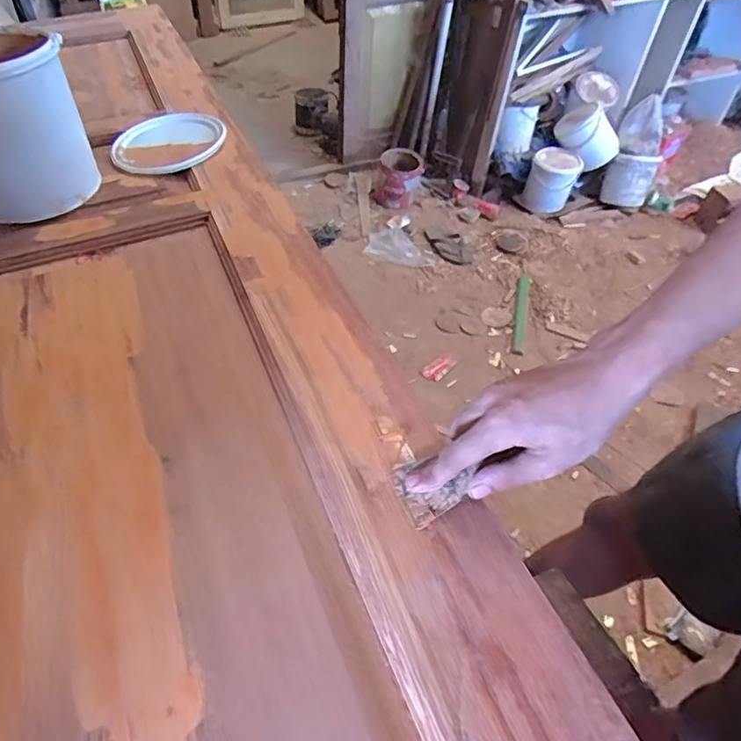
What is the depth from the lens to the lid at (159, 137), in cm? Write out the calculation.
Opposite edges: (111, 161), (227, 129)
Real size parallel to the image plane ≈ 18.9 cm
Apparent size = sqrt((227 - 111)^2 + (161 - 129)^2) = 120 px
Focal length ≈ 530 px
Distance = focal length * real size / apparent size = 530 * 18.9 / 120 = 83.5 cm
